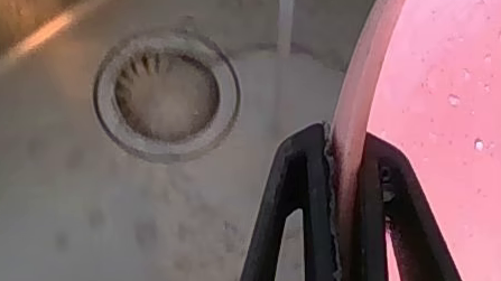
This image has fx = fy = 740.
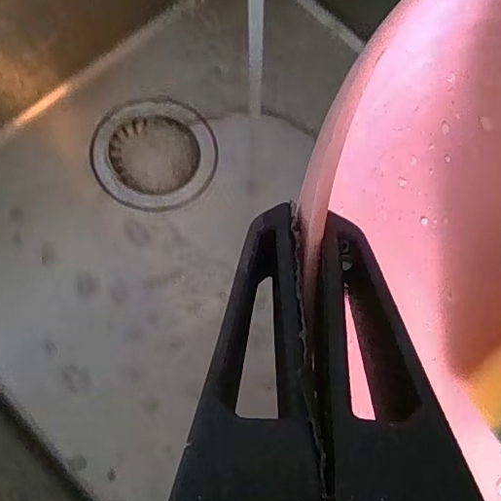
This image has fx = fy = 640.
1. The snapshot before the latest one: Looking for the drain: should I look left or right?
Left.
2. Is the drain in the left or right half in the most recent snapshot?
Left.
